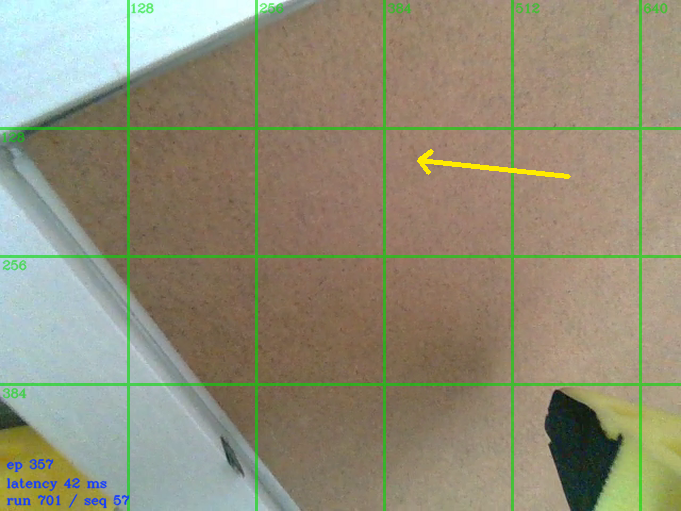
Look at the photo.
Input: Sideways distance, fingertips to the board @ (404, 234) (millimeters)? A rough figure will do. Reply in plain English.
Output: Should be 16 mm to the right.
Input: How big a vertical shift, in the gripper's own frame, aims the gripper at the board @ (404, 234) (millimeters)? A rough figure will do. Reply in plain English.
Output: Offset is 31 mm up.
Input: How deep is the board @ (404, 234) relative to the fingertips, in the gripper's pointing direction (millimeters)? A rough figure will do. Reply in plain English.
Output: About 29 mm, forward only.
